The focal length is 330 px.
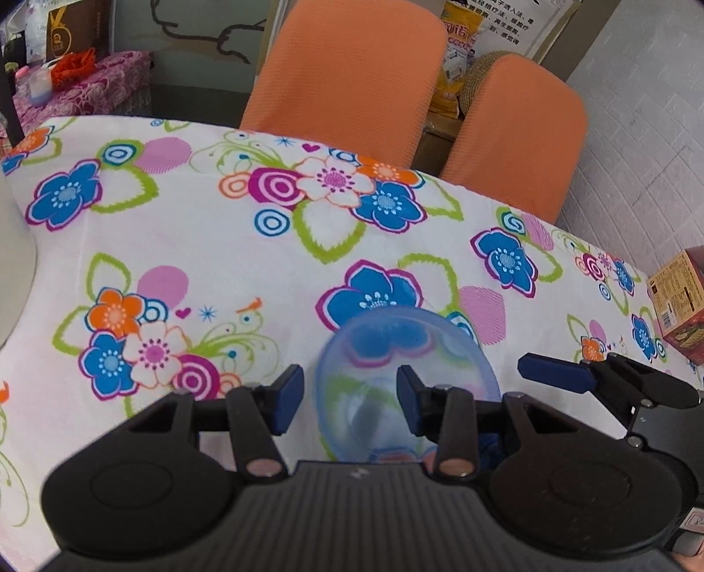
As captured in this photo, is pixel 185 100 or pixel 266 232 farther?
pixel 185 100

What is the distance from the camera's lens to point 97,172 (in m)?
0.202

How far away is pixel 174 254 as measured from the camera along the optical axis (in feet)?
0.638

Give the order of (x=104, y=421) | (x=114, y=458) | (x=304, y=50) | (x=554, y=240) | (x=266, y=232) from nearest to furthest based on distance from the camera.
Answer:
1. (x=114, y=458)
2. (x=104, y=421)
3. (x=266, y=232)
4. (x=554, y=240)
5. (x=304, y=50)

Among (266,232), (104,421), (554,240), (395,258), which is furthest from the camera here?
(554,240)

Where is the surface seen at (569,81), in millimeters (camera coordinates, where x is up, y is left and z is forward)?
(822, -799, 885)

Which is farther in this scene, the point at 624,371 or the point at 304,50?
the point at 304,50

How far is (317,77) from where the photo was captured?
578 millimetres

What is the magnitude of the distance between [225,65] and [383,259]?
1.242 metres

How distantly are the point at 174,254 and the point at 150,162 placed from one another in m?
0.112

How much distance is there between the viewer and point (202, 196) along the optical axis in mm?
226

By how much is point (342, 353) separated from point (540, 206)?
836mm

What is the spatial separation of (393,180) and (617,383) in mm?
265

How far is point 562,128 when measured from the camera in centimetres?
66.9

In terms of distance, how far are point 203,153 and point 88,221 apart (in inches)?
4.73

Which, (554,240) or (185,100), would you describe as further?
(185,100)

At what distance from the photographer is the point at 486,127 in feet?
2.191

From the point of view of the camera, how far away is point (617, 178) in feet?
2.329

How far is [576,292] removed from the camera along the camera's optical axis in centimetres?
32.8

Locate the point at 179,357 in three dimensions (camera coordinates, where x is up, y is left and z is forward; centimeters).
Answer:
(-3.6, 10.5, 16.3)

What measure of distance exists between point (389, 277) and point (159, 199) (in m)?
0.191

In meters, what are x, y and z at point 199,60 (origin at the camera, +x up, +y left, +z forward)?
(0.906, 0.638, 0.919)

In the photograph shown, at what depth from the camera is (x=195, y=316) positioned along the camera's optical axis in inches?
7.04
